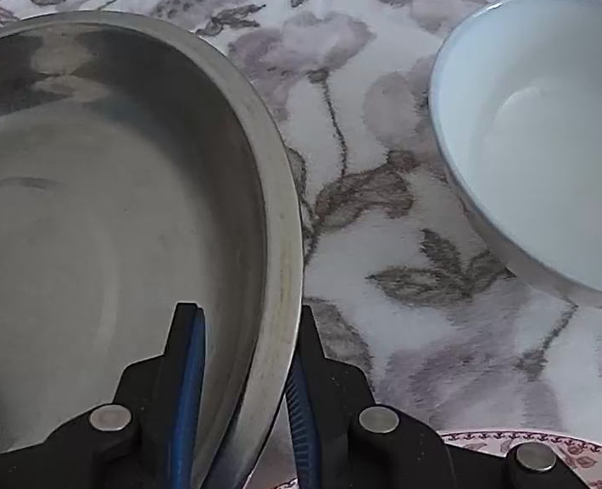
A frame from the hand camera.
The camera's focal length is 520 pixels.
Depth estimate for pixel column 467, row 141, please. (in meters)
About 0.154 meters.

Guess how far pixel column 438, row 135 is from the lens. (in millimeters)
About 133 millimeters from the camera.

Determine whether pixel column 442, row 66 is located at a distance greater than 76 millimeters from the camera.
Yes

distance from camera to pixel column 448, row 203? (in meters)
I'd say 0.183 meters.

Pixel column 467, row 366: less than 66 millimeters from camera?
No

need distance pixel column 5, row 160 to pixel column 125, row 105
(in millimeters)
Close to 61 millimeters.

